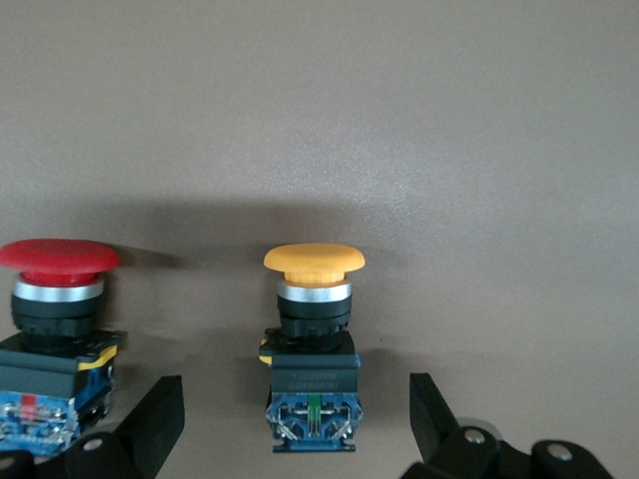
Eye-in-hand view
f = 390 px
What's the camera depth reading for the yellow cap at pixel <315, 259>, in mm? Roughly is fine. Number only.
148
